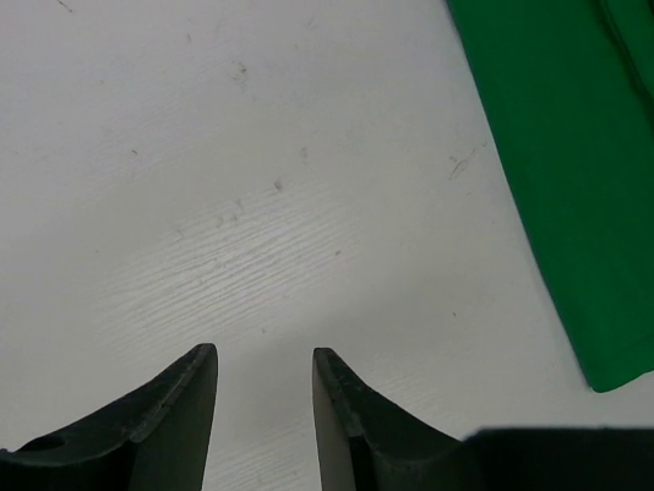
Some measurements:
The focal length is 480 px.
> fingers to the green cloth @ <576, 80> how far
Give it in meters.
0.335
